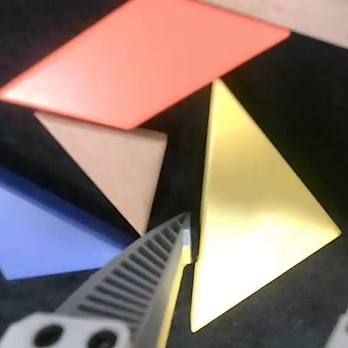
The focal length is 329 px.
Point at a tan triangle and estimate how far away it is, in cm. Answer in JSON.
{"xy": [112, 163], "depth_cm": 10.3}
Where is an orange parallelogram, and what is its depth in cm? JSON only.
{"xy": [145, 62], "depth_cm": 9.0}
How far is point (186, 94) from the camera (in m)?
0.10
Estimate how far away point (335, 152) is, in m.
0.11
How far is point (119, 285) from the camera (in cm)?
9.0
